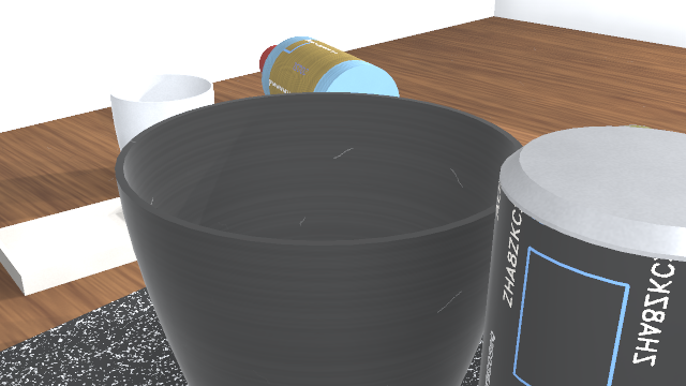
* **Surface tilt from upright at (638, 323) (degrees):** 0°
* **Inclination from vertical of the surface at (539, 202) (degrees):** 45°
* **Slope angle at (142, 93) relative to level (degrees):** 89°
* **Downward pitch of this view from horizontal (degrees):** 24°
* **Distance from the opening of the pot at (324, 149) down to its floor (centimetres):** 8.6 cm
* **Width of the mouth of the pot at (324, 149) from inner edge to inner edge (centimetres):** 13.7 cm
